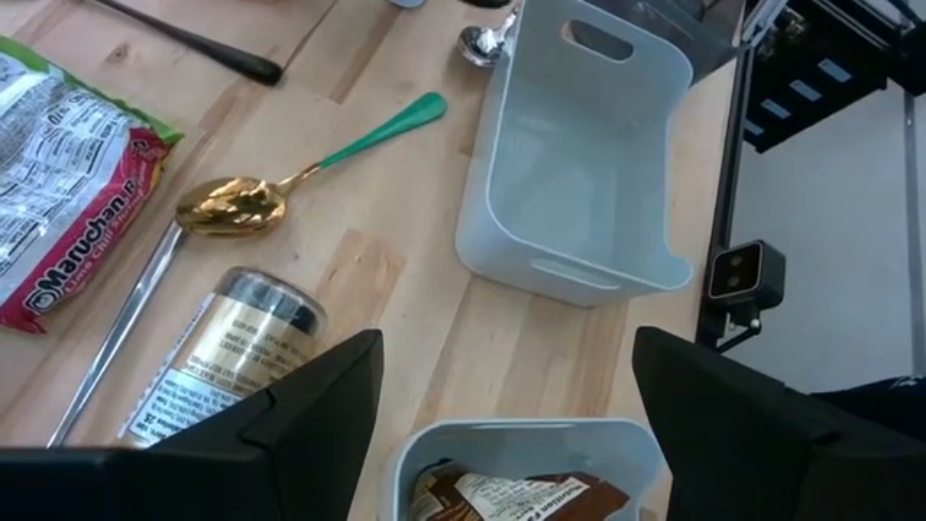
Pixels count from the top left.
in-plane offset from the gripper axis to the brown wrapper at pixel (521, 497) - Right 13 millimeters, down 107 millimeters.
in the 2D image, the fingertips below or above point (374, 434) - Above.
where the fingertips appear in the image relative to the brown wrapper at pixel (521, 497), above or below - Above.
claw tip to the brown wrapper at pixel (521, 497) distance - 123 millimeters.
